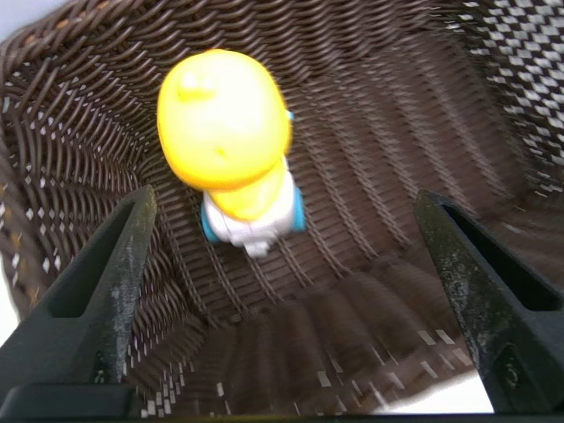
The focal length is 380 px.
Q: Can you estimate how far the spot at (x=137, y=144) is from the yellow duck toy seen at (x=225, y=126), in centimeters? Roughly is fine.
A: 14 cm
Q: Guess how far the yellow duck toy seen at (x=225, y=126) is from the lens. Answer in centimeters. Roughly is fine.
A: 12 cm
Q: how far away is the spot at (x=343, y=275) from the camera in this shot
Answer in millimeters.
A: 233 mm
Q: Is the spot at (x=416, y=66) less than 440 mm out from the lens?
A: yes
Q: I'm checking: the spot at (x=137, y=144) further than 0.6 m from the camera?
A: no
